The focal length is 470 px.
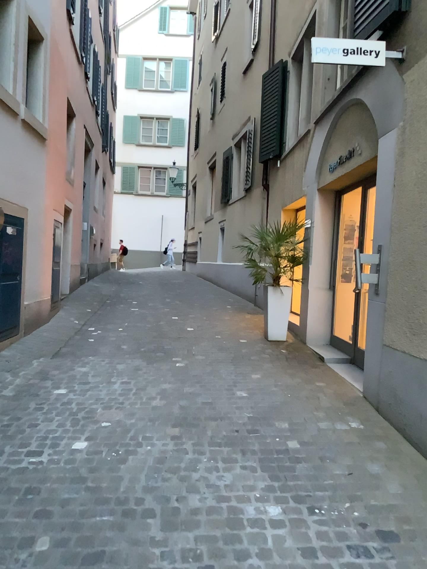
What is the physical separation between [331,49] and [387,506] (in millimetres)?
3134

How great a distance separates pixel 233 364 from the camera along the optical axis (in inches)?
186

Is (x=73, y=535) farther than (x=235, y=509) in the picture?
No

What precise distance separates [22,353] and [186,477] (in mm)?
2873

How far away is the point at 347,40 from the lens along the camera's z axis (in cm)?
367

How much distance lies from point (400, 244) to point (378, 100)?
1.44 metres

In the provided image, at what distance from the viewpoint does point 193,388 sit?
13.0 ft

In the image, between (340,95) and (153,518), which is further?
(340,95)

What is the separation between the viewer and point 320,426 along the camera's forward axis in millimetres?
3293

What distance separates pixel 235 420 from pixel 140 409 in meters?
0.71

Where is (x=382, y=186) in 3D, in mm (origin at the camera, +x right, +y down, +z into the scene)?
(1346, -726, 3754)

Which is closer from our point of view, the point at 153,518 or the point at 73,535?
the point at 73,535

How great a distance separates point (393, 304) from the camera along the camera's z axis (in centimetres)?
356

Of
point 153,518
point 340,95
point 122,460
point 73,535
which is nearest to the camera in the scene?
point 73,535

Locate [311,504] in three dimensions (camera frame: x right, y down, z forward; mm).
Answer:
(488, 1119, 2342)

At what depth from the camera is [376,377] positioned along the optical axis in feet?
12.2

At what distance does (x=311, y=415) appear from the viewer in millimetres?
3486

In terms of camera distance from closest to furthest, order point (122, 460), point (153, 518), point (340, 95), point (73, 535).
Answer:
1. point (73, 535)
2. point (153, 518)
3. point (122, 460)
4. point (340, 95)

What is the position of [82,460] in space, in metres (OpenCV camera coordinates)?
(-0.74, 1.03, 2.69)

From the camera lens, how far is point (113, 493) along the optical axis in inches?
93.3

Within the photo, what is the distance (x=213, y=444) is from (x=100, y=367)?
1.87m

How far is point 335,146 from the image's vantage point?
4.93m

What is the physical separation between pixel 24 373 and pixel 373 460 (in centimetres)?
297
